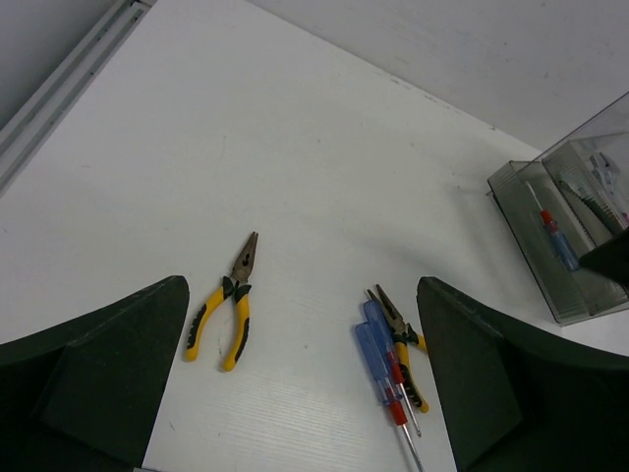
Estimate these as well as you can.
Prompt: If a sideways scanning beam hits the yellow-handled pliers at (234, 285) after the red-collared screwdriver at (371, 356), is it travelling toward the right or left?
Response: Left.

Prompt: If a horizontal line sweeps up the photo from its bottom edge, which would it touch first, the red-collared screwdriver at (371, 356) or the yellow-handled pliers at (234, 285)?
Response: The red-collared screwdriver.

Prompt: To guide a person at the camera from the red-collared screwdriver at (371, 356) to the yellow-handled pliers at (234, 285), do I say go right or left?
Response: Left.

